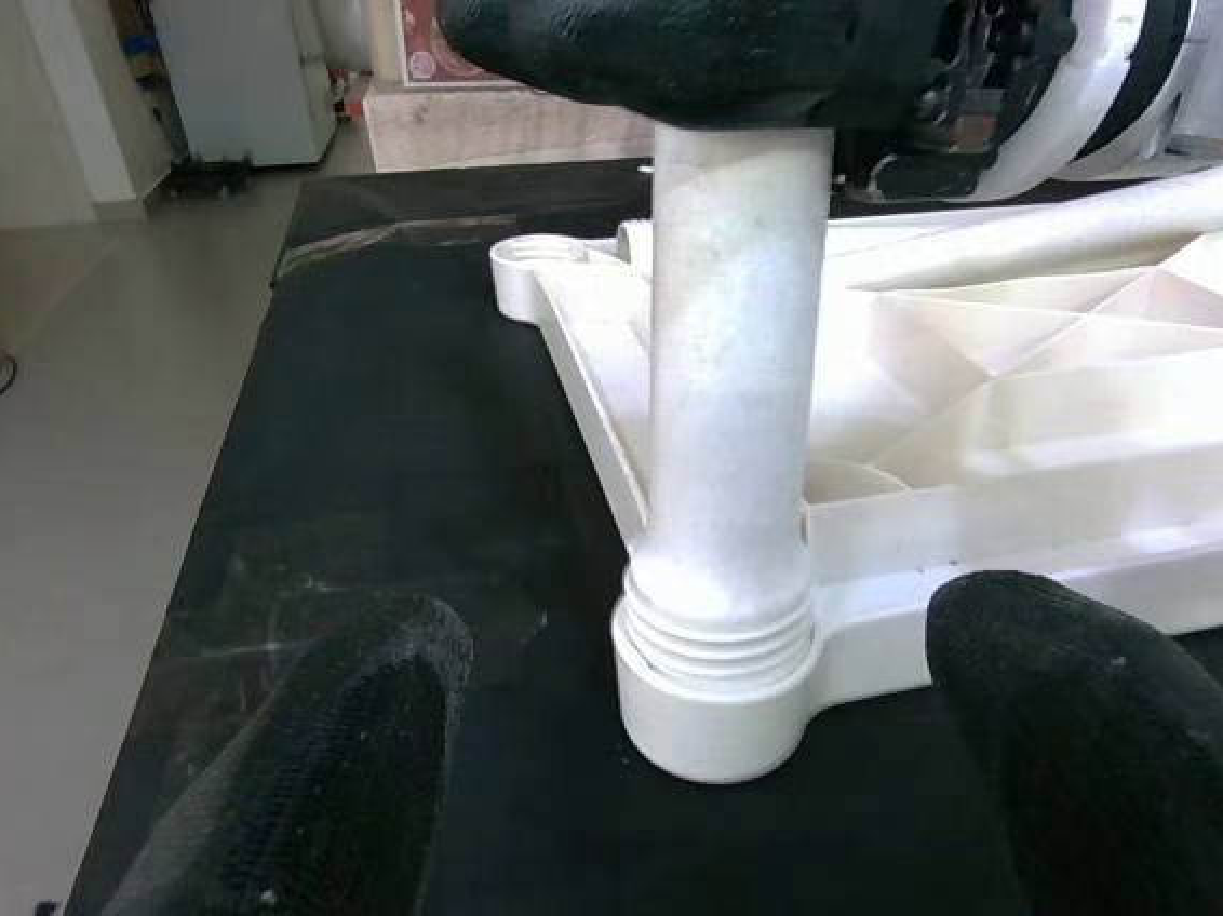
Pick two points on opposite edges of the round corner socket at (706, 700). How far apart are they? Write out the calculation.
Physical span ≈ 5.6 cm
Edges: (619, 686), (811, 718)
Span in pixels = √((811 − 619)² + (718 − 686)²) = 195 px
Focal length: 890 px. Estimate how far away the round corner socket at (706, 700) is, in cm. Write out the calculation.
Depth = focal length × physical span ÷ span in pixels = 890 × 5.6 ÷ 195 = 25.6 cm
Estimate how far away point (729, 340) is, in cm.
18.8
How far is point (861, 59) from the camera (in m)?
0.142
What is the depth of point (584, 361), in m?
0.380
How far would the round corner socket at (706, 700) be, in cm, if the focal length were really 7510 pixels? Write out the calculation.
Depth = focal length × physical span ÷ span in pixels = 7510 × 5.6 ÷ 195 = 215.7 cm
